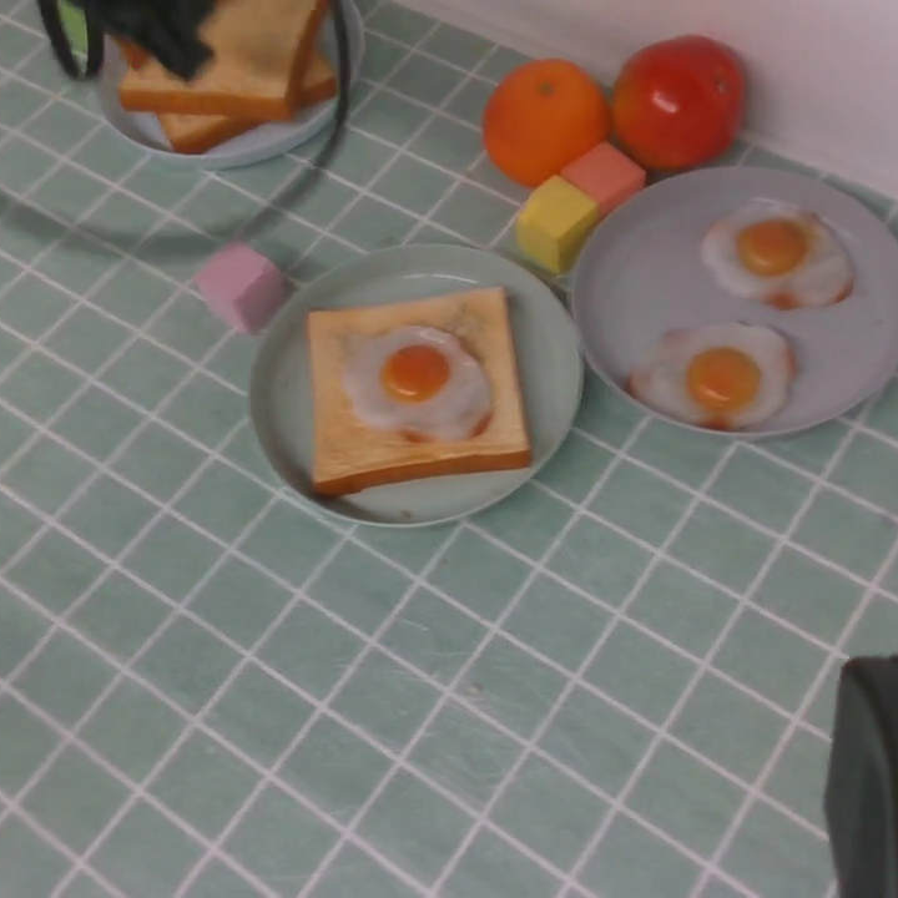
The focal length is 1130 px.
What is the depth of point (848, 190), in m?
0.69
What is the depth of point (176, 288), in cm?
70.7
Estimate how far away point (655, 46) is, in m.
0.67
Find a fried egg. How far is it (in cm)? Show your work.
Position in the image: (714, 376)
Opposite edges: (630, 376), (792, 376)
Span in the image = 792 - 630 = 162 px
Real span ~ 8.8 cm
Depth = focal length * real span / span in the image = 1130 * 8.8 / 162 = 61.4 cm
